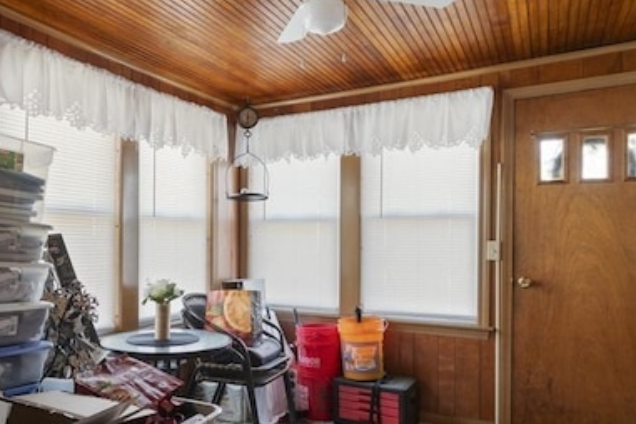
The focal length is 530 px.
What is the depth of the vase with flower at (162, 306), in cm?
298.4
